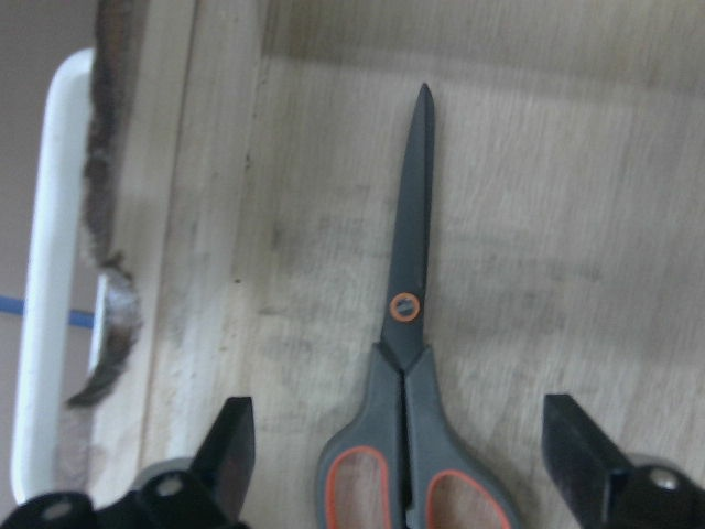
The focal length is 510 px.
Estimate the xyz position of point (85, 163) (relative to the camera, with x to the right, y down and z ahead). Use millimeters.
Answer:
(-68, -25, 126)

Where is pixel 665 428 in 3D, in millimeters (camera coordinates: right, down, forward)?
(112, 60, 185)

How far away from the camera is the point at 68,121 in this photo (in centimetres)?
15.7

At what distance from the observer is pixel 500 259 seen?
0.180m

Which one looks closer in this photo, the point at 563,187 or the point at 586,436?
the point at 586,436

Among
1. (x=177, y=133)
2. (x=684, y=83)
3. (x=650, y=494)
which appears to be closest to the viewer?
(x=650, y=494)

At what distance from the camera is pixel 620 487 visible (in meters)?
0.101

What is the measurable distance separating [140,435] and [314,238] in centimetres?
8.4

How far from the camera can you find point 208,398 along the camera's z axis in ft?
0.607

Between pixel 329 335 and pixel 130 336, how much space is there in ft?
0.224

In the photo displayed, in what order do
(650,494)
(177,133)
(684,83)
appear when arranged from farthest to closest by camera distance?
(684,83) > (177,133) > (650,494)

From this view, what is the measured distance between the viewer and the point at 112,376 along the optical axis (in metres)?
0.142

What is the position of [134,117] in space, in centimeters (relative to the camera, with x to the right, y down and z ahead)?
(-5.8, -3.8, 13.3)

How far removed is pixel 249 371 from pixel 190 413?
0.025 metres

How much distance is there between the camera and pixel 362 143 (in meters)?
0.180

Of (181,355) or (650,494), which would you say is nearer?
(650,494)

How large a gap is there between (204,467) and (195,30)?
0.397 ft

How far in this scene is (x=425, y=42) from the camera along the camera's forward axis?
0.178m

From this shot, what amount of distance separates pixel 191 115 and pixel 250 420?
9.2 centimetres

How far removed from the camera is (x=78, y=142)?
0.523ft

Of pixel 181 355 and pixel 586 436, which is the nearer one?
pixel 586 436

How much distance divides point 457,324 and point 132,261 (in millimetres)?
108

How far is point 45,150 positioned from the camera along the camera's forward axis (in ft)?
0.519
